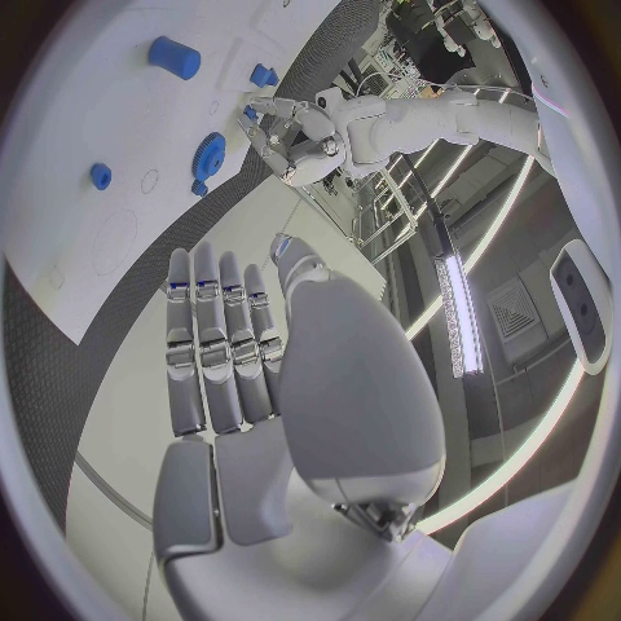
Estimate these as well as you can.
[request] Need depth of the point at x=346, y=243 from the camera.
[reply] Approximately 4.0 ft.
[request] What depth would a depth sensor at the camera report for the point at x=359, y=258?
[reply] Approximately 4.1 ft.
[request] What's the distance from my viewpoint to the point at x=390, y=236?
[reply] Approximately 7.7 ft.
